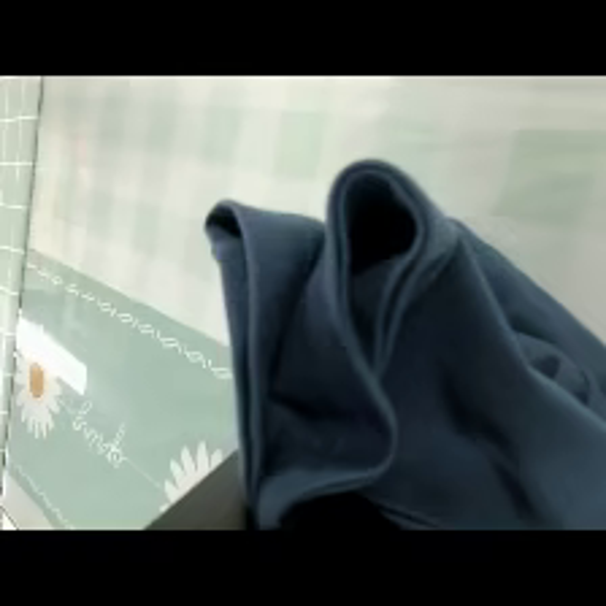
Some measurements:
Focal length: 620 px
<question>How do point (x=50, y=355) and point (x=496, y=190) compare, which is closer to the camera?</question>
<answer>point (x=496, y=190)</answer>
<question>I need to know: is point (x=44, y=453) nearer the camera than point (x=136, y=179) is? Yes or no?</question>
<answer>no</answer>
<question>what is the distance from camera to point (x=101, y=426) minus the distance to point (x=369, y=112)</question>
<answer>240 millimeters</answer>
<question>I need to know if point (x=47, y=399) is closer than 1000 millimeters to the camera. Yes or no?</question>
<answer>yes</answer>
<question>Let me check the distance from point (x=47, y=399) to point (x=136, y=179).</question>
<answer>276 millimeters</answer>
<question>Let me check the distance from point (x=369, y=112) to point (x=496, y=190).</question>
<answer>89 millimeters</answer>
